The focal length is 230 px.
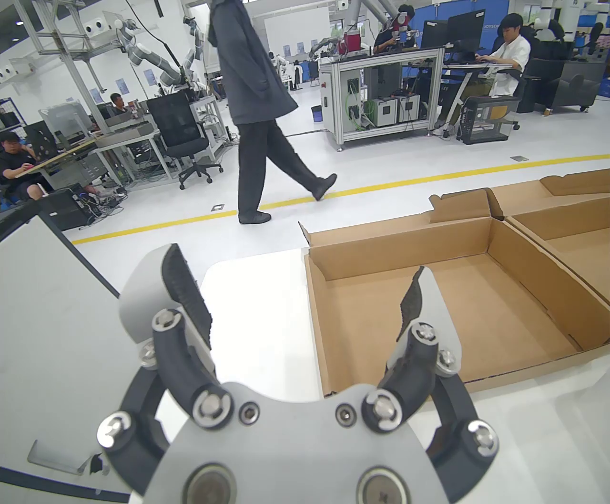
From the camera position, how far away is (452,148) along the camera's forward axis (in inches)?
96.86

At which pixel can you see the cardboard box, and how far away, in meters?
(476, 309), 0.311 meters

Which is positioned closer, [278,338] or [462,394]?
[462,394]

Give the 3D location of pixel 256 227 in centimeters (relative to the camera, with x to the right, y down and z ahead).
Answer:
(-34.5, -23.2, 193.3)

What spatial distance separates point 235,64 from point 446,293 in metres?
1.516

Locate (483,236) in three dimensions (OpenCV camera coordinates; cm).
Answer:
(31.7, -3.2, 37.3)

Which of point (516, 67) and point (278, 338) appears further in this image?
point (516, 67)

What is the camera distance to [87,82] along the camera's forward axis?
3610 mm

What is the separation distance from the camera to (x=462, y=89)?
2.421 metres

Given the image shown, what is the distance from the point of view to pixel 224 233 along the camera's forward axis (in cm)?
195.3

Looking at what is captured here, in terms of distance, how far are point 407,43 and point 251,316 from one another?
12.238 ft

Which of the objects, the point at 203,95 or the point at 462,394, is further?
the point at 203,95

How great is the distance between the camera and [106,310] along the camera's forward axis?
497 mm

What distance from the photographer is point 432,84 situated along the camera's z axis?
2561 millimetres

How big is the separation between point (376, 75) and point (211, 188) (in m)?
2.515

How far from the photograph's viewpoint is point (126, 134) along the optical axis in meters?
3.030

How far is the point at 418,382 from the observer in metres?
0.067

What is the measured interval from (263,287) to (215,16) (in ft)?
5.116
